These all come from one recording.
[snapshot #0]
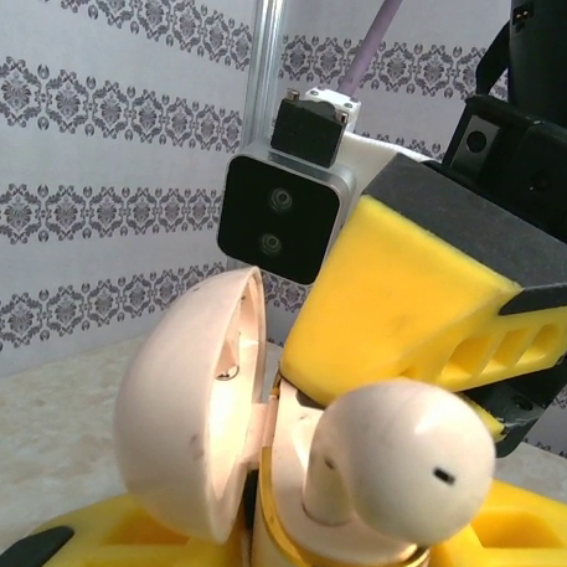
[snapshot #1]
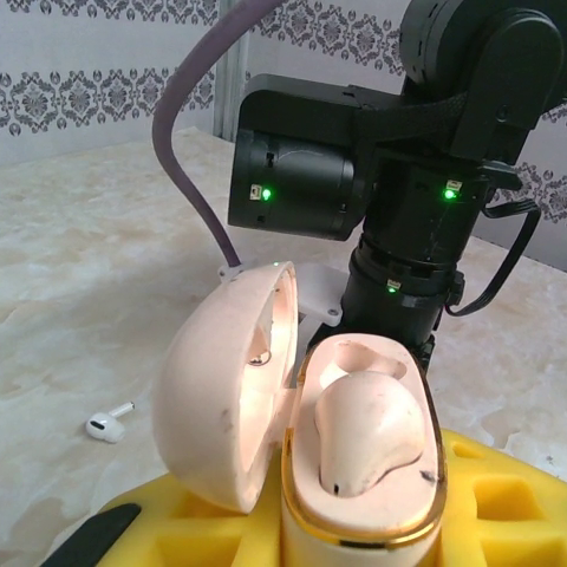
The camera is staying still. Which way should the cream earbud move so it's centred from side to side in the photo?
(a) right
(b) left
b
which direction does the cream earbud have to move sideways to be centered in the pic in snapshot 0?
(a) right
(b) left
b
